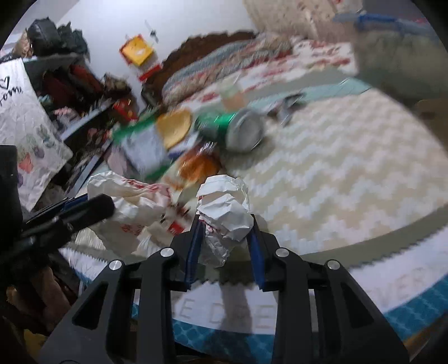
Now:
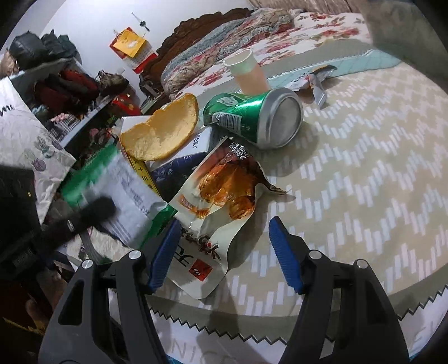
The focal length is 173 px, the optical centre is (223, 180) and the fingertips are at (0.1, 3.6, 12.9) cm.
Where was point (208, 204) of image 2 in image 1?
[185, 182]
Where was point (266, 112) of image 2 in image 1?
[234, 125]
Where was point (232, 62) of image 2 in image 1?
[222, 86]
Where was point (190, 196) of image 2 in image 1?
[173, 176]
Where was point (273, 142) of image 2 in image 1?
[240, 148]
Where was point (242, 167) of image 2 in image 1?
[210, 157]
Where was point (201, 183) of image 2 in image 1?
[180, 168]
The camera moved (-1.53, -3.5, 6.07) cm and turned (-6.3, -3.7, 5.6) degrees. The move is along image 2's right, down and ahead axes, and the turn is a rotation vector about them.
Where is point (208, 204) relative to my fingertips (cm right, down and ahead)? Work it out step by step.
Same point in image 1: (185, 182)
Lens distortion: small
With the camera's turn undone = (185, 182) rotated by (6.3, 3.7, -5.6) degrees = (196, 166)
Disparity in y = 166 - 204 = -38 px
Pixels from centre = 166 - 180 = -14 px
Depth = (focal length * move down - pixels from centre * move ahead) / disparity = (173 * (-3.5) - (-14) * 6.07) / (-38) = (-605.5 - (-84.98)) / (-38) = -520.52 / (-38) = 13.7 cm
Right of the camera = (x - centre x) * depth / focal length = (208 - 223) * 13.7 / 173 = -1.2 cm
Down from the camera = (y - centre y) * depth / focal length = (204 - 180) * 13.7 / 173 = 1.9 cm
From the fingertips = (right, down, depth) - fingertips = (-1.2, 1.9, 13.7) - (0.1, 3.6, 12.9) = (-1.3, -1.7, 0.8) cm
Would closing now pinch that exact spot? maybe
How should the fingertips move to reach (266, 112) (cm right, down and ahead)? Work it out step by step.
Same point in image 1: (234, 125)
Lens distortion: too large to triangulate
Depth by eye ≈ 12.1 cm
Right of the camera ≈ 3.2 cm
Down from the camera ≈ -5.1 cm
From the fingertips = (right, down, depth) - fingertips = (3.2, -5.1, 12.1) - (0.1, 3.6, 12.9) = (3.1, -8.7, -0.8) cm
Would closing now pinch that exact spot? no
